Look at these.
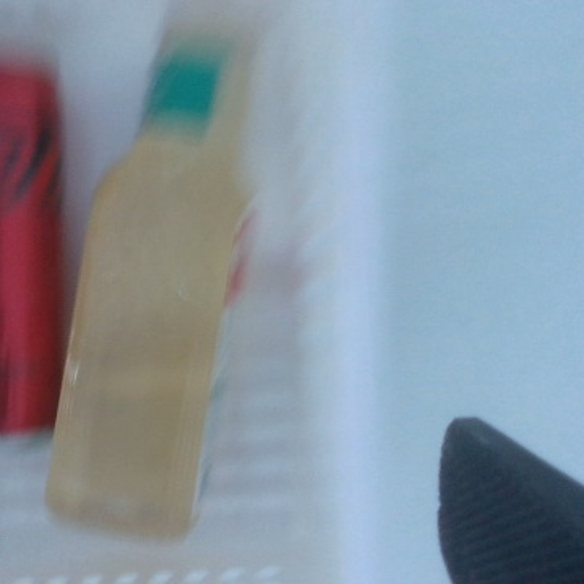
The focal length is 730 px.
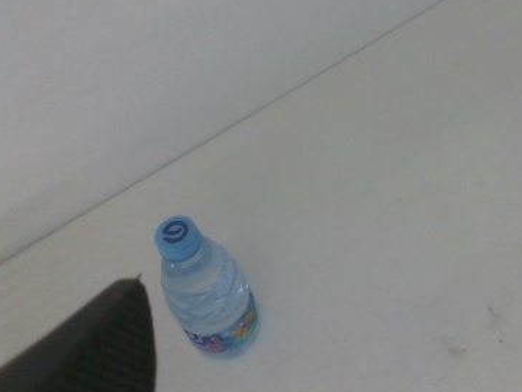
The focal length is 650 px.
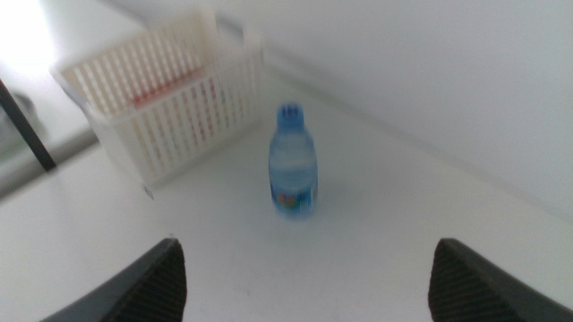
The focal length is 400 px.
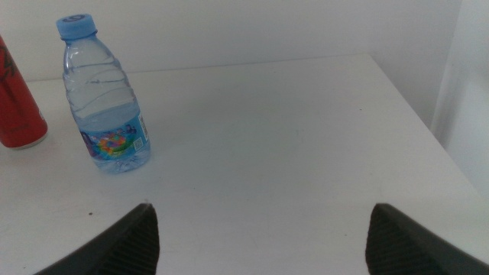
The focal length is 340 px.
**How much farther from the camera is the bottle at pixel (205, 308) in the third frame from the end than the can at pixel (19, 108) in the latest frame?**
9.9 cm.

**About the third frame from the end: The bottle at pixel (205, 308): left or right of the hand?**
Left.

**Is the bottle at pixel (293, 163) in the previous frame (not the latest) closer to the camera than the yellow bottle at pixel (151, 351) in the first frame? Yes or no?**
No.

